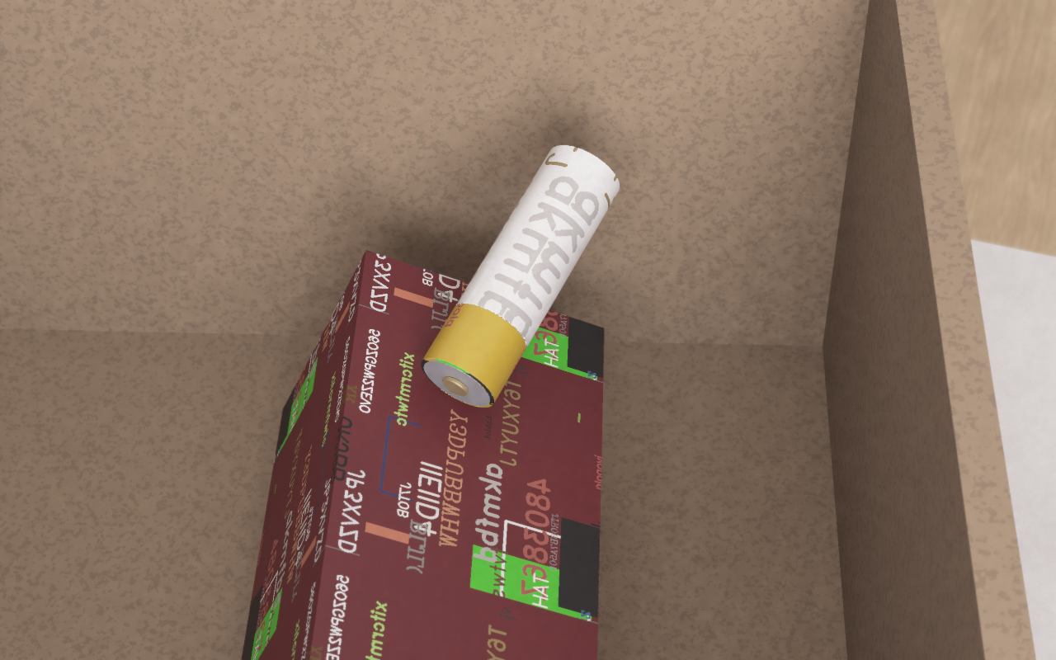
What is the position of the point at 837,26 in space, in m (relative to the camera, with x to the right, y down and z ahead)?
(0.084, -0.082, 0.546)

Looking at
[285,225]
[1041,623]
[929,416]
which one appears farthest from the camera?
[285,225]

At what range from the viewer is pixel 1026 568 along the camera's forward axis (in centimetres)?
58.1

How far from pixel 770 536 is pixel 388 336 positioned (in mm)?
139

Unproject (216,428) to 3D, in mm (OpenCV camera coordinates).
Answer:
(-95, 30, 618)

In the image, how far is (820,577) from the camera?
1.890ft

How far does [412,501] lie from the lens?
48.8 centimetres

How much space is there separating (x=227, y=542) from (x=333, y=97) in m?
0.133

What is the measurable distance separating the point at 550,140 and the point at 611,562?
0.122 metres

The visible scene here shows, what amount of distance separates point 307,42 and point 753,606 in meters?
0.201

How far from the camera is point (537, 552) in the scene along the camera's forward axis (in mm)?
494

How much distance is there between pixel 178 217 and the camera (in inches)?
23.94

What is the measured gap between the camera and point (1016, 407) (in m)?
0.623

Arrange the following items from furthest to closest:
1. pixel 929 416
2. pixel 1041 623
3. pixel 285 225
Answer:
pixel 285 225, pixel 1041 623, pixel 929 416

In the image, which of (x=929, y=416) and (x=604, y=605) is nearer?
(x=929, y=416)

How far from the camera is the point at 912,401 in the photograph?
0.448 meters

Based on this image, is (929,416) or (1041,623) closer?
(929,416)

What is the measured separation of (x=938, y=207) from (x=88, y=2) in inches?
9.65

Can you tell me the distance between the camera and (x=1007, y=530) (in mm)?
378

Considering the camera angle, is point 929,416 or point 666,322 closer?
point 929,416

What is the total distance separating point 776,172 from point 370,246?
12.5 centimetres

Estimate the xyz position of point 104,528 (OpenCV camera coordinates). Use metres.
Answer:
(-0.124, 0.058, 0.592)

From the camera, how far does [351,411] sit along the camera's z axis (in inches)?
19.62
